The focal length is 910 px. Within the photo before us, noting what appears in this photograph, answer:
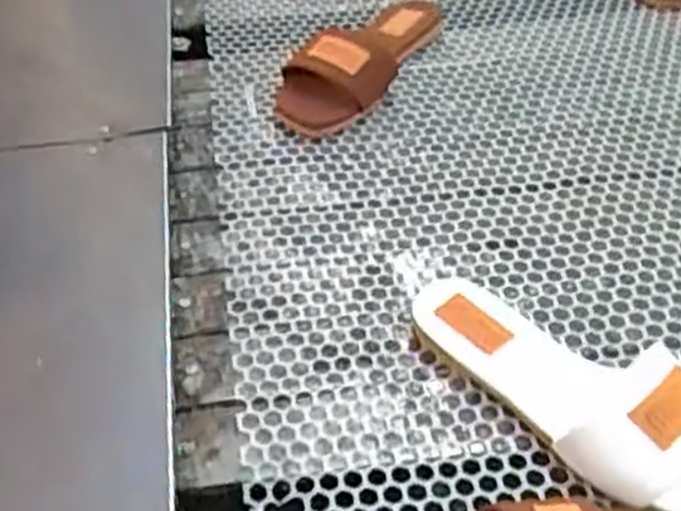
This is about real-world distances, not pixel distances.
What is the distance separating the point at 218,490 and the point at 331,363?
0.123 meters

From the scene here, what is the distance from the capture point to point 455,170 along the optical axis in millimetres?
822

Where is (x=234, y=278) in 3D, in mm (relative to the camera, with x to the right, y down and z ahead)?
(-85, 19, 732)

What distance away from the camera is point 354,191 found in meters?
0.807

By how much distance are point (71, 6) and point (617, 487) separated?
0.799m

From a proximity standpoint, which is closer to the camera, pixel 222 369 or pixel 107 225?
pixel 222 369

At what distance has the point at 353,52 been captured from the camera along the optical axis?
86.1cm

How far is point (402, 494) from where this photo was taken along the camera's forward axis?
590mm

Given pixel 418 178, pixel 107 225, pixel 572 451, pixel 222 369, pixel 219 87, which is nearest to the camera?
pixel 572 451

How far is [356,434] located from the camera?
2.042 feet

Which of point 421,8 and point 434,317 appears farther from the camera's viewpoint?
point 421,8

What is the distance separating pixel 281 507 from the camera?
58.7 cm

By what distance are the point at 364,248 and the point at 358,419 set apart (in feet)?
0.565

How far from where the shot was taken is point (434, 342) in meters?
0.666

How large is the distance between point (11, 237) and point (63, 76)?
0.774 ft

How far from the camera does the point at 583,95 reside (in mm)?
898

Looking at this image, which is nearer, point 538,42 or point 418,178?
point 418,178

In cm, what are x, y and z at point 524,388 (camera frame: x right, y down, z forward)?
(12.3, 8.9, 62.2)

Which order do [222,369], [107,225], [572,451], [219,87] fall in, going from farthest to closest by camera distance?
[219,87] > [107,225] > [222,369] > [572,451]

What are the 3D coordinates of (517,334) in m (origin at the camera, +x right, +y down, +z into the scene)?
(0.125, 0.055, 0.651)

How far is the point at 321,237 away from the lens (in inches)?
30.02

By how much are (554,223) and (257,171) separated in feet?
0.870

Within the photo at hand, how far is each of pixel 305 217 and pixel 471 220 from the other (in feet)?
0.463
